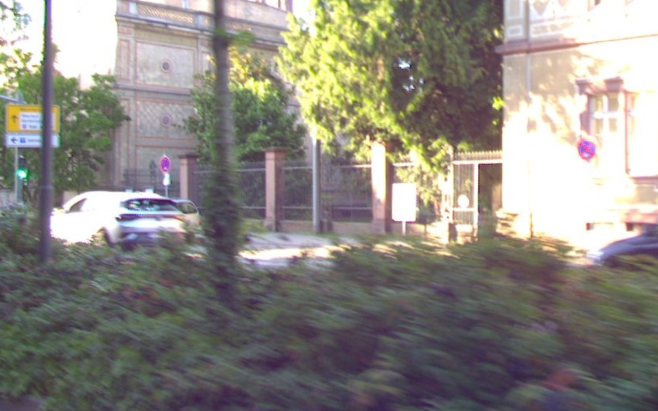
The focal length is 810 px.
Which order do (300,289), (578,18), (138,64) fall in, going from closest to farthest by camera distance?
(300,289) → (578,18) → (138,64)

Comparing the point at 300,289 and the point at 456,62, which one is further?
the point at 456,62

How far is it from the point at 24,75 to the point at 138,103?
5.04 m

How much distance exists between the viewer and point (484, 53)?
25.5 metres

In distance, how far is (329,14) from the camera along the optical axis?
75.0 ft

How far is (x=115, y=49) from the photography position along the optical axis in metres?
39.4

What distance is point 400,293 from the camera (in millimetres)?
12810

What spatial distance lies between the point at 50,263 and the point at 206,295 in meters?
1.45

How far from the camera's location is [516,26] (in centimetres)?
2326

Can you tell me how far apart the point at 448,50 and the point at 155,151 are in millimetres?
21184

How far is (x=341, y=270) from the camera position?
596 cm

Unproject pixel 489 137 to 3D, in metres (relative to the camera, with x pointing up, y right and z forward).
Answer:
(2.29, 5.57, 27.45)

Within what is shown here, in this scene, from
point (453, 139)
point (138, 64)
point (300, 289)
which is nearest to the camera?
point (300, 289)

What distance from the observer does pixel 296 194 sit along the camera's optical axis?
37217mm

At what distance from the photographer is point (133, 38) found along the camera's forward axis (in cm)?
4004

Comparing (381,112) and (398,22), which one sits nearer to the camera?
(398,22)

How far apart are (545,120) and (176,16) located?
2419 centimetres

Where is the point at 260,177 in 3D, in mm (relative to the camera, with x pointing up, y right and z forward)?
(1176, -2802, 35057)

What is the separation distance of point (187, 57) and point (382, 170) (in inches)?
716

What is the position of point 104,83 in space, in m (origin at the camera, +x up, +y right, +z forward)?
(5.48, -10.19, 38.66)

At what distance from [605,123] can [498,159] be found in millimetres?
5788

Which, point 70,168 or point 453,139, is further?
point 70,168

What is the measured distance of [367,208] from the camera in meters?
49.5
